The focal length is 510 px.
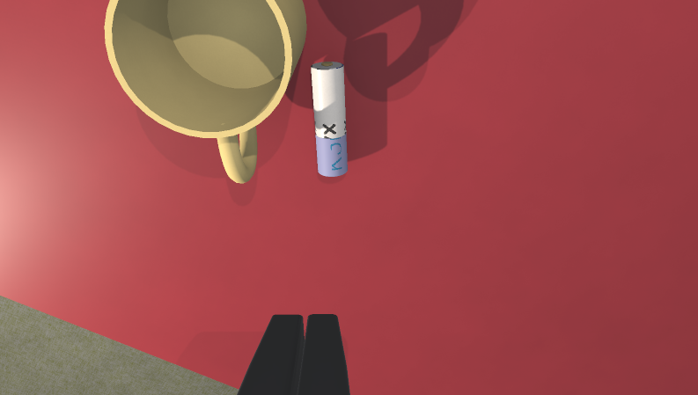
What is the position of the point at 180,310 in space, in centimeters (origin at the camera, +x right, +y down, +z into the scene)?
(-12.4, 8.4, 38.0)

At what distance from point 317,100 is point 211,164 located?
3.35 inches

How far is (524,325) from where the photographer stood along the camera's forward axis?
384 millimetres

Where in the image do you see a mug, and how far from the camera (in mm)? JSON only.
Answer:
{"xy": [207, 59], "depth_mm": 289}

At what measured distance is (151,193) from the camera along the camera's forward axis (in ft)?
1.095

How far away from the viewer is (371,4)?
0.278m

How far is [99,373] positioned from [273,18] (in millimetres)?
1288

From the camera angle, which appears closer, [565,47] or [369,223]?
[565,47]

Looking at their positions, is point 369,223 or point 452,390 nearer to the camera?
point 369,223

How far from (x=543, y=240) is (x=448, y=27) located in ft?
0.527

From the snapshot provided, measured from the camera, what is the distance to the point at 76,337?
1.235 meters

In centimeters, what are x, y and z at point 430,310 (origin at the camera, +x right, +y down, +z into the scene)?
(6.1, 8.4, 37.8)

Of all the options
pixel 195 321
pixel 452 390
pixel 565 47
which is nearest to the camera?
pixel 565 47

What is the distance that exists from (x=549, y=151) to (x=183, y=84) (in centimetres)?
22.0

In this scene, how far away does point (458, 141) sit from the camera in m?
0.315

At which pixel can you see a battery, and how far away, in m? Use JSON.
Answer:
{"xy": [329, 118], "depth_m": 0.290}

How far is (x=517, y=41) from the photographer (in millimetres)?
286

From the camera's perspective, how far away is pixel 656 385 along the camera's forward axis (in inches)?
16.26

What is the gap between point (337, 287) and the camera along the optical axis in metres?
0.368
